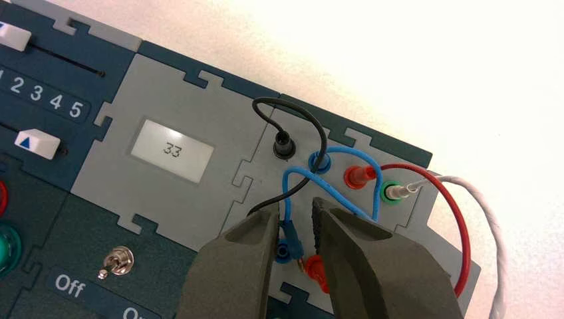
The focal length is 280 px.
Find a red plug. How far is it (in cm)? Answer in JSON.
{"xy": [359, 175], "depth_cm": 16.4}
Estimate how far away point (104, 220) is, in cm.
17.7
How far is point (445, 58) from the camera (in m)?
0.269
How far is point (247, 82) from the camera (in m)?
0.182
